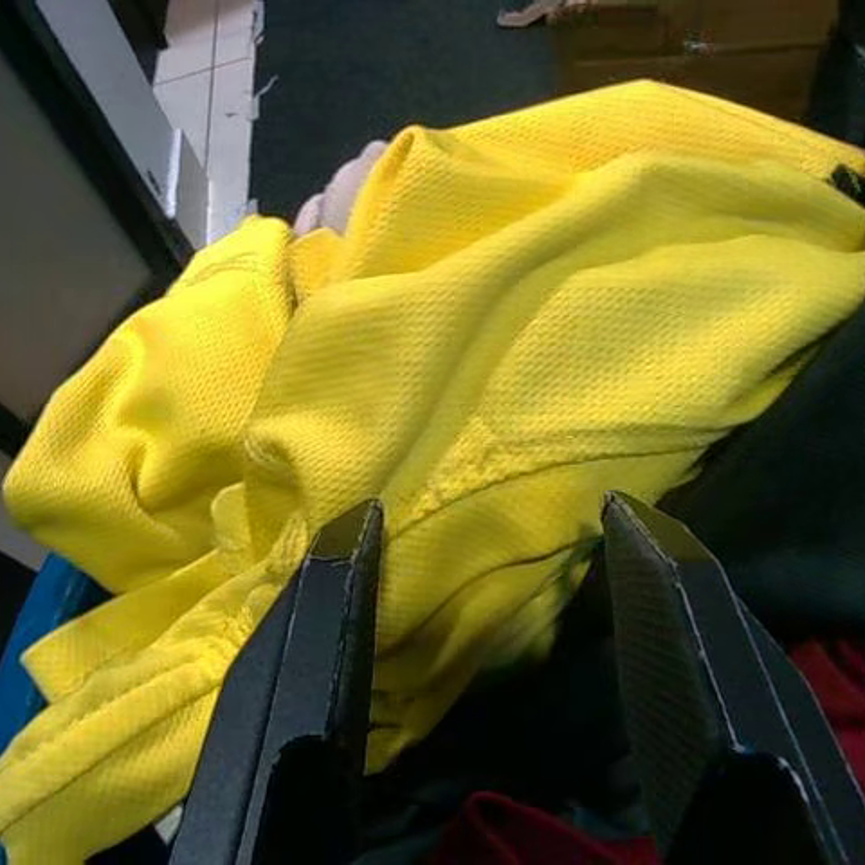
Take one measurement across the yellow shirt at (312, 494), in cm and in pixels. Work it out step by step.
Actual size ≈ 19.5 cm
Opposite edges: (40, 688), (818, 135)
Apparent size = sqrt((818 - 40)^2 + (688 - 135)^2) = 955 px
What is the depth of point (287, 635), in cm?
8.0
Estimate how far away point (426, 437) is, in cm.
12.0
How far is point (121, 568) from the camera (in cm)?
16.3
